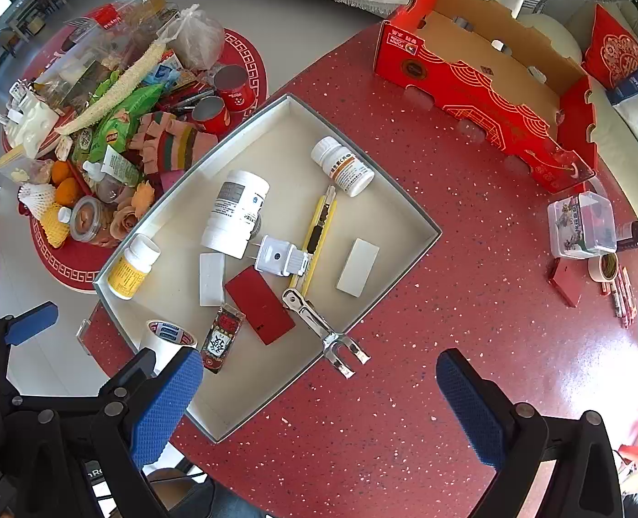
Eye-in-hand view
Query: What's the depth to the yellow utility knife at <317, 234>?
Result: 25.6 cm.
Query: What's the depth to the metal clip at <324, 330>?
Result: 21.4 cm.
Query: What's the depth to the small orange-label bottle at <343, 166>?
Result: 24.2 cm.
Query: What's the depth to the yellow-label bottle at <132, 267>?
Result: 22.8 cm.
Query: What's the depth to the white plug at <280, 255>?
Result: 24.2 cm.
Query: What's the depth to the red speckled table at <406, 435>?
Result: 24.5 cm.
